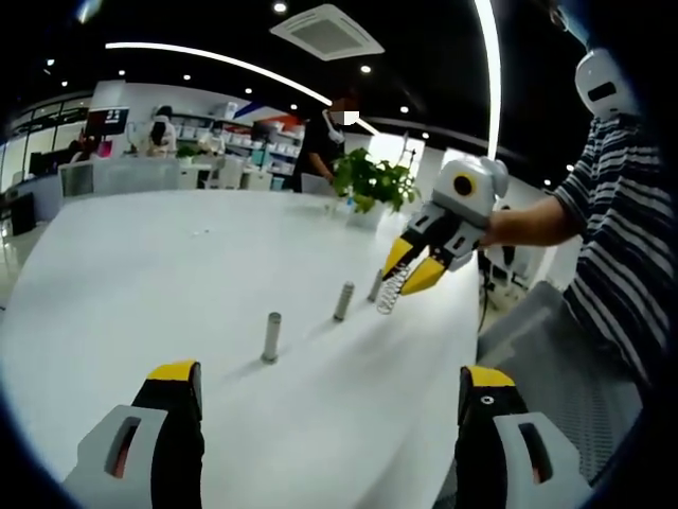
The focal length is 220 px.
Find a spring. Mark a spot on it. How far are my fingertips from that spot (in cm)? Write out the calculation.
Where the fingertips would meet: at (342, 368), depth ≈ 11.6 cm
Spring: at (392, 286), depth ≈ 20.1 cm
Ahead = object depth - fingertip depth = 20.1 - 11.6 = 8.5 cm
Right of the fingertips ≈ 4.9 cm
Down from the fingertips ≈ -3.7 cm
Total distance = sqrt(ahead^2 + right^2 + down^2) = sqrt(8.5^2 + 4.9^2 + (-3.7)^2) = 10.5 cm
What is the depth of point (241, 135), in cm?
404.7
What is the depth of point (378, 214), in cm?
90.9
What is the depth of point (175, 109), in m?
2.855
